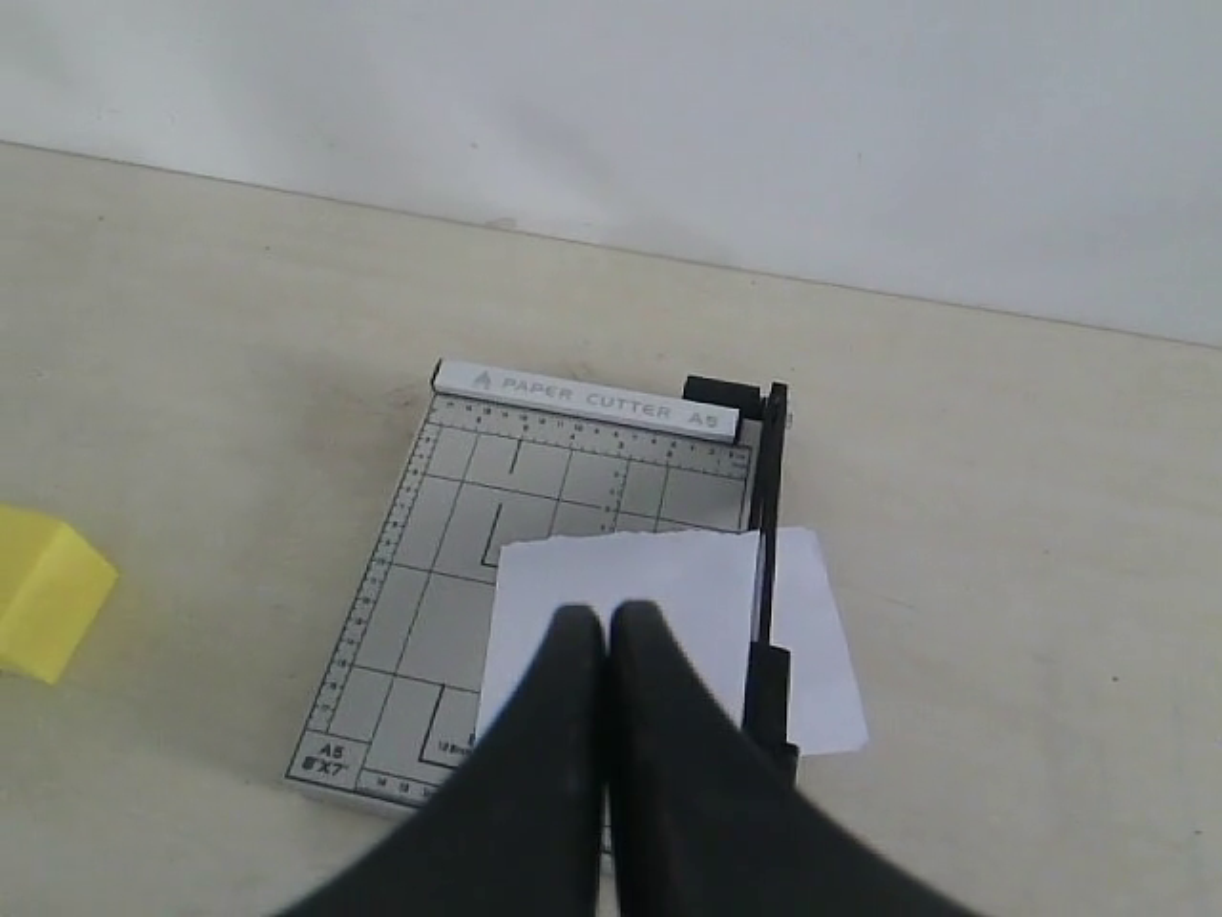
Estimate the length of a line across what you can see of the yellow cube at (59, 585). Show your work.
Real span ≈ 8.1 cm
Opposite edges: (59, 520), (59, 679)
Span in the image = 679 - 520 = 159 px
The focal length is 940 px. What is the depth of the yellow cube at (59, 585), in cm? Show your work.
Depth = focal length * real span / span in the image = 940 * 8.1 / 159 = 47.9 cm
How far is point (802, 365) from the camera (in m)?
0.560
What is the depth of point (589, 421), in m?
0.497
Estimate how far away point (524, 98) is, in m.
0.537
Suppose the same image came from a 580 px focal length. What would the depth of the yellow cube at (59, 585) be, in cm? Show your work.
Depth = focal length * real span / span in the image = 580 * 8.1 / 159 = 29.5 cm
